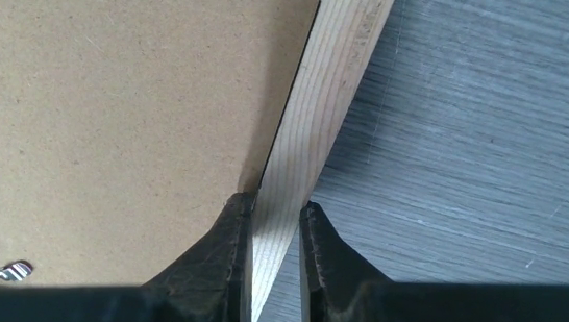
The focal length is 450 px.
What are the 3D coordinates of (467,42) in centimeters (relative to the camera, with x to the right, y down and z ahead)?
(4.8, -3.1, 11.8)

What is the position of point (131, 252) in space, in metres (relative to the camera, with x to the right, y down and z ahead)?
(-0.063, 0.038, 0.186)

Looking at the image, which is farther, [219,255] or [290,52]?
[290,52]

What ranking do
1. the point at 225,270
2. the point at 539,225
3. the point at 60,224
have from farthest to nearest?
the point at 60,224, the point at 539,225, the point at 225,270

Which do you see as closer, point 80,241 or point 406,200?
point 406,200

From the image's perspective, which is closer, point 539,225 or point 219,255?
point 219,255

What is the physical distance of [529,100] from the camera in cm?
12.4

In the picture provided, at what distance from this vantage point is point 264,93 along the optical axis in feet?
0.44

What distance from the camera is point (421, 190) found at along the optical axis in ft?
0.48

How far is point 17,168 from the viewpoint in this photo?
0.538 feet

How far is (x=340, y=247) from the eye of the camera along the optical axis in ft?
0.33

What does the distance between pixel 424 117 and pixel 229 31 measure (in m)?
0.06

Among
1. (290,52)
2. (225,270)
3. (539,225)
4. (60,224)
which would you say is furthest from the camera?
(60,224)

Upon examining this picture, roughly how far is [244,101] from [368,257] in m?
0.08

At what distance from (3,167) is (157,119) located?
68 mm

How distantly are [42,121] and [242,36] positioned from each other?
7.7 centimetres

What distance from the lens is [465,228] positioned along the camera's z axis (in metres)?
0.15

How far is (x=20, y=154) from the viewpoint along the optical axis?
0.16 m

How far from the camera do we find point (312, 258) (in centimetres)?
9.4

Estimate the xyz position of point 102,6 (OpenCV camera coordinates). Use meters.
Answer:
(-0.050, -0.043, 0.124)

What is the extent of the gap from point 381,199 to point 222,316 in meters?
0.10

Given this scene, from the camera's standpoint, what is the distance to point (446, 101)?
128 millimetres

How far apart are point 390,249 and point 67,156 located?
0.394 ft
